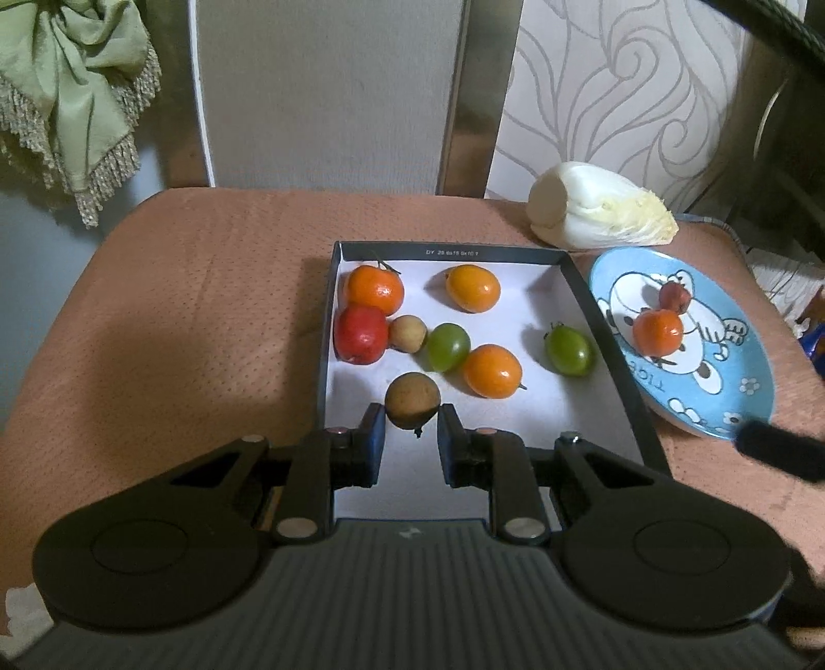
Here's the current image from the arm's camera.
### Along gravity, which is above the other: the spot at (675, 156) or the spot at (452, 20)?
the spot at (452, 20)

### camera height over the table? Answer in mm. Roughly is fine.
188 mm

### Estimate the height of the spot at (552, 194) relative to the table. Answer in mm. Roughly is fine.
51 mm

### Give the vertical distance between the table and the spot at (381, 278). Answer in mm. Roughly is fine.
32 mm

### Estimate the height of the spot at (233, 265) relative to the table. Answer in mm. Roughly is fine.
0 mm

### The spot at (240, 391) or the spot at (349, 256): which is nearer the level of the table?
the spot at (240, 391)

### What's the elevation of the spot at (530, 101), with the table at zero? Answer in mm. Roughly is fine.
92 mm

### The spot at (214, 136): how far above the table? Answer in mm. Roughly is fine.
50 mm

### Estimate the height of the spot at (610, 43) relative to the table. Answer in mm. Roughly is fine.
202 mm

